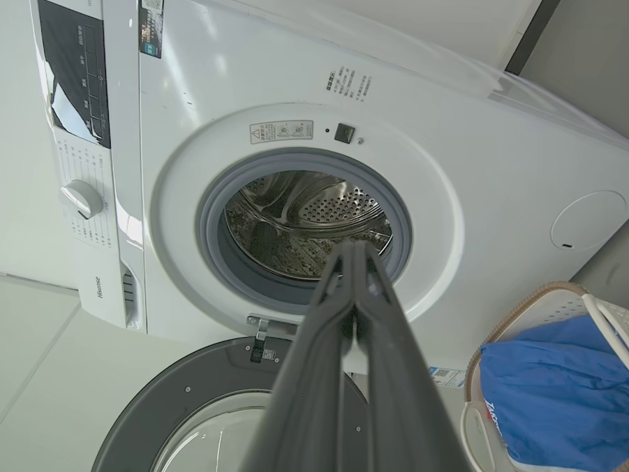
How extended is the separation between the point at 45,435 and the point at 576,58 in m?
1.727

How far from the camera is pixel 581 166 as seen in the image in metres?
0.422

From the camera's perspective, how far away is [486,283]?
56.1 centimetres

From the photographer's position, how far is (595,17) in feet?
2.129

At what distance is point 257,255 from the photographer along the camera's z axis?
0.685 meters

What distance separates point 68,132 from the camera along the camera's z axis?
0.463 metres

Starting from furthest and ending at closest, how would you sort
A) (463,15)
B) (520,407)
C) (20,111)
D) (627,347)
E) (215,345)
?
(20,111), (463,15), (215,345), (520,407), (627,347)

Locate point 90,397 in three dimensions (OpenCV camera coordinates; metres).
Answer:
(-0.725, 0.524, 1.177)

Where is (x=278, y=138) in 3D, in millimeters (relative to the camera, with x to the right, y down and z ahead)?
(-46, -126, 449)

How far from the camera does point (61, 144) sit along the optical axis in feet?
1.565

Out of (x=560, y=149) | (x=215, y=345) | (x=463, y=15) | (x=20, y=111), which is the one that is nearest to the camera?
(x=560, y=149)

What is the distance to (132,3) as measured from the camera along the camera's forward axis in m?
0.352

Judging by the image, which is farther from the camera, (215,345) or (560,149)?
(215,345)

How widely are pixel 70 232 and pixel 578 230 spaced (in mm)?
776

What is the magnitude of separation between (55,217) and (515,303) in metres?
1.409

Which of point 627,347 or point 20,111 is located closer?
point 627,347

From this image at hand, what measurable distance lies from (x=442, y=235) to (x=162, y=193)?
1.355ft

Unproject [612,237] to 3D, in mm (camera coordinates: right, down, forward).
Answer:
(490, 3, 517)

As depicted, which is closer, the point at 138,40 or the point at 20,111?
the point at 138,40

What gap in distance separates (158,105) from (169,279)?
0.290 meters

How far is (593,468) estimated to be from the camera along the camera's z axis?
39.9 centimetres

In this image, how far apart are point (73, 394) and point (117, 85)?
3.828 ft

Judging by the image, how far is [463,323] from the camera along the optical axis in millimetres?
628
